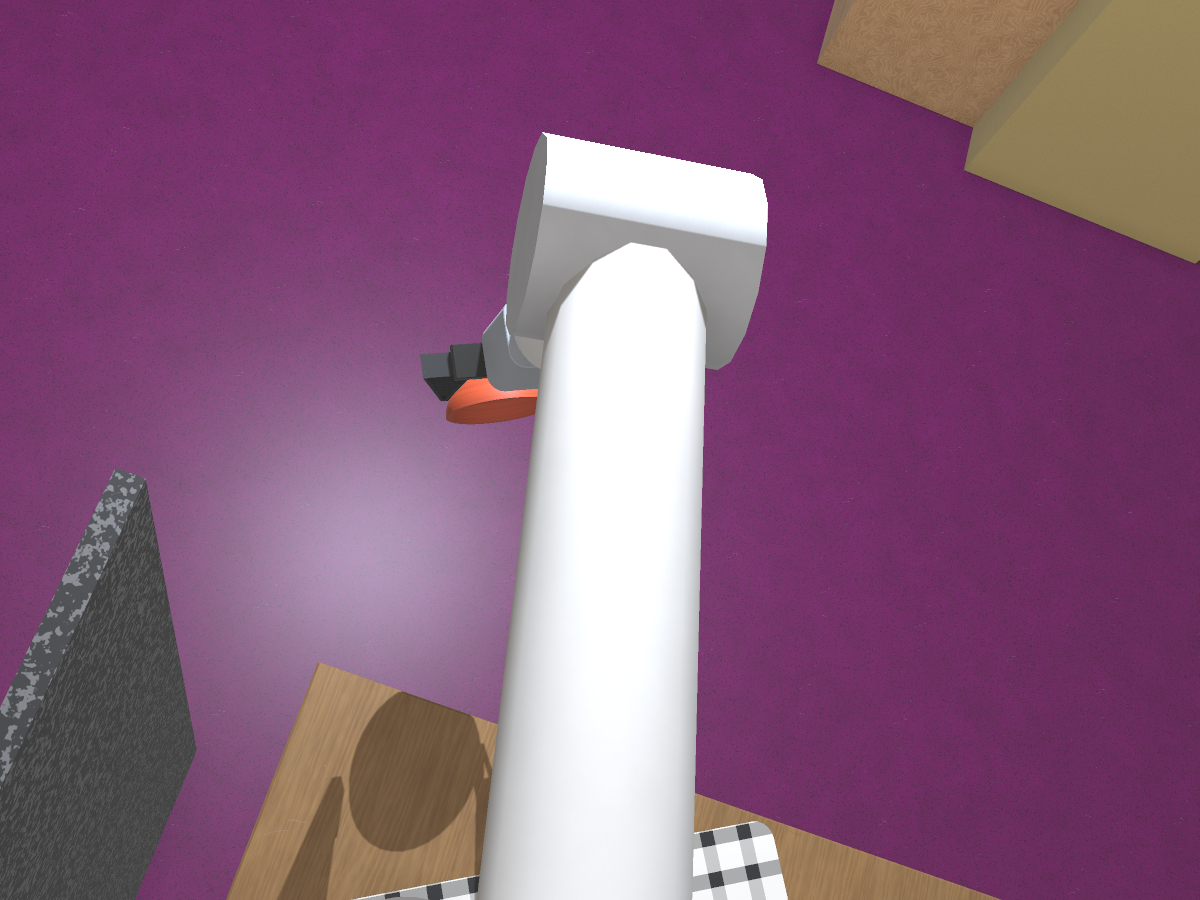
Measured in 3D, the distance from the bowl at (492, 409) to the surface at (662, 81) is 1.52 m.
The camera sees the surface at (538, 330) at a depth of 0.74 m.
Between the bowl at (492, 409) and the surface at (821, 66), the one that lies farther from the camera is the surface at (821, 66).
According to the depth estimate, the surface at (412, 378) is 2.14 m from the camera.
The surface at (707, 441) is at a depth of 2.22 m.
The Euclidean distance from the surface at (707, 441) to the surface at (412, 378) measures 0.47 m.
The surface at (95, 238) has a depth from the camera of 2.10 m.
